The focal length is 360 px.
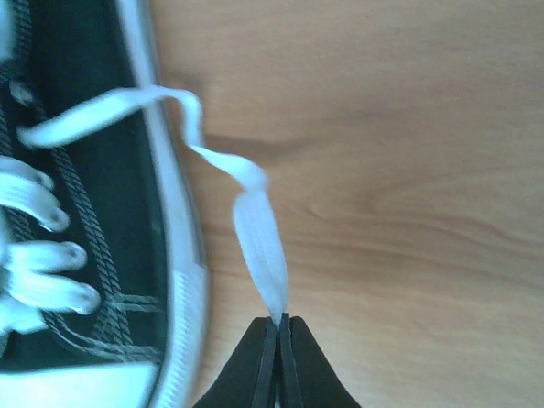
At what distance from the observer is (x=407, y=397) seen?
0.14m

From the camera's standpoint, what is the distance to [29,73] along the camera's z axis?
0.470 ft

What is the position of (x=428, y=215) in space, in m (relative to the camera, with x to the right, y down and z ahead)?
(0.062, 0.005, 0.142)

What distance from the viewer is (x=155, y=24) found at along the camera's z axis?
173 millimetres

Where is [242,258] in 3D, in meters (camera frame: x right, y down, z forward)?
(-0.013, 0.024, 0.156)

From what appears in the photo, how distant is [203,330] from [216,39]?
0.13 m

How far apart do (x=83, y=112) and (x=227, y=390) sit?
0.12 metres

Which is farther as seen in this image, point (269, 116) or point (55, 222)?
point (269, 116)

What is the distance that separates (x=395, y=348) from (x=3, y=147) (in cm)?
16.6

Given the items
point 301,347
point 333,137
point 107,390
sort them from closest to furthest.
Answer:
1. point 301,347
2. point 107,390
3. point 333,137

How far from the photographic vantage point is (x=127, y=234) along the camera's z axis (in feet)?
0.45

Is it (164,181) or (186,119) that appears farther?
(186,119)

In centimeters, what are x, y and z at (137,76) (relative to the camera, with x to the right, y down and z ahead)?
(-5.7, -5.4, 15.3)

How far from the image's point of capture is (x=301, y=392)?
57 millimetres

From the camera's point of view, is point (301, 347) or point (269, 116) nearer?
point (301, 347)

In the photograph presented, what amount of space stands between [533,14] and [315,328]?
0.495 feet

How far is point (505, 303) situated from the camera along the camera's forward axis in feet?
0.44

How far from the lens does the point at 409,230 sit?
143 mm

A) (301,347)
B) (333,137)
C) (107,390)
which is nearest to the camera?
(301,347)

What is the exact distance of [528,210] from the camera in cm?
13.4

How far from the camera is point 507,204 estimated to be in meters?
0.14

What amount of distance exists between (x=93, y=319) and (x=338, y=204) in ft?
0.34

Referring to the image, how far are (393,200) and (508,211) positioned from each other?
0.04 m
